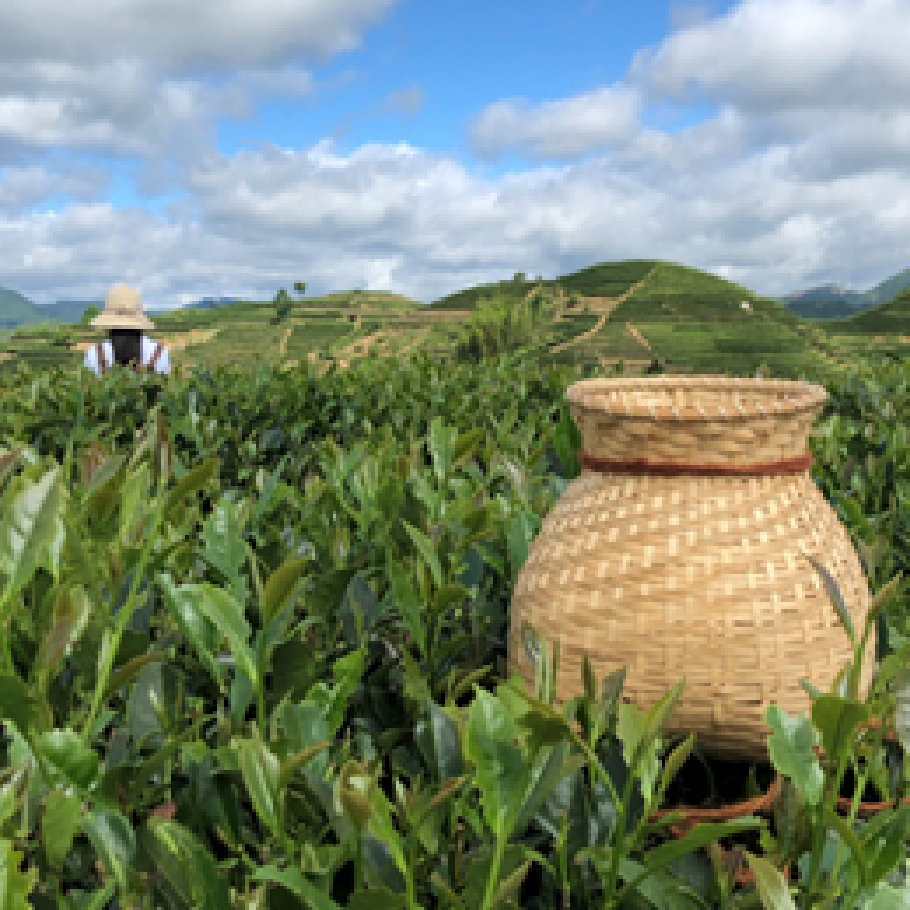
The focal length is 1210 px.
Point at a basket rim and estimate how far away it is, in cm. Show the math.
Location: (701, 400)
Endpoints: (565, 397), (827, 397)
Size in pixels = 827 - 565 = 262 px
Actual size ≈ 19.7 cm
Distance from the camera = focal length * actual size / size in pixels = 1210 * 19.7 / 262 = 91.0 cm
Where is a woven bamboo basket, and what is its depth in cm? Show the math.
Location: (694, 554)
Endpoints: (663, 379), (729, 757)
Size in pixels = sqrt((729 - 663)^2 + (757 - 379)^2) = 384 px
Actual size ≈ 27.0 cm
Distance from the camera = focal length * actual size / size in pixels = 1210 * 27.0 / 384 = 85.1 cm
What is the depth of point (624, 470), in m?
0.863
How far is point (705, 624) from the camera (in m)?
0.842
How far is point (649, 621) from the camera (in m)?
0.844
